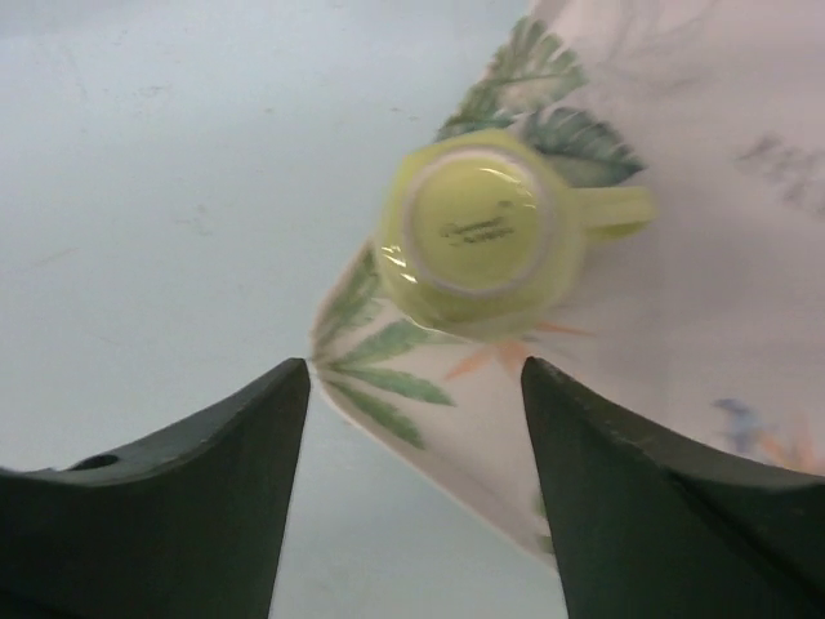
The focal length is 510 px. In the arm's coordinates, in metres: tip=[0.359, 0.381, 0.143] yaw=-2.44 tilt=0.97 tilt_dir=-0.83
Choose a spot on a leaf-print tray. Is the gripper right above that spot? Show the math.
Leaf-print tray: pixel (691, 321)
Where the gripper would land: (429, 362)
Offset right in the picture: about 0.134 m
Offset up in the picture: about 0.021 m
Picture right, in the arm's axes = (cos(yaw), sin(yaw)) = (cos(-2.44), sin(-2.44)) = (-0.764, -0.645)
Picture up, in the arm's axes = (-sin(yaw), cos(yaw)) = (0.645, -0.764)
Move = offset right * picture right + offset up * picture up = 0.134 * (-0.764, -0.645) + 0.021 * (0.645, -0.764) = (-0.089, -0.102) m
Target = tip + move = (0.359, 0.381) + (-0.089, -0.102) = (0.270, 0.279) m
Length of the move = sqrt((-0.089)^2 + (-0.102)^2) = 0.135 m
Lined up (within 0.02 m)? 0.135 >= 0.02, so no
